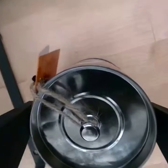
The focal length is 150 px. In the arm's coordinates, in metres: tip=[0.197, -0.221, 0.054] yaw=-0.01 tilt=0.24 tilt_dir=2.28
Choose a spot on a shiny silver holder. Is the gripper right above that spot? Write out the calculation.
Shiny silver holder: at (89, 124)
Going straight down, the gripper lands at: (92, 109)
Gap right in the picture ~ 0.000 m
Gap up in the picture ~ -0.001 m
Picture right, in the arm's axes = (cos(yaw), sin(yaw)) = (cos(-0.01), sin(-0.01)) = (1.000, -0.010)
Picture up, in the arm's axes = (-sin(yaw), cos(yaw)) = (0.010, 1.000)
Move = gap right * picture right + gap up * picture up = 0.000 * (1.000, -0.010) + (-0.001) * (0.010, 1.000) = (0.000, -0.001) m
Goal = tip + move = (0.197, -0.221) + (0.000, -0.001) = (0.197, -0.222) m
Distance to move = sqrt(0.000**2 + (-0.001)**2) = 0.001 m
Lined up (within 0.02 m)? 0.001 < 0.02, so yes
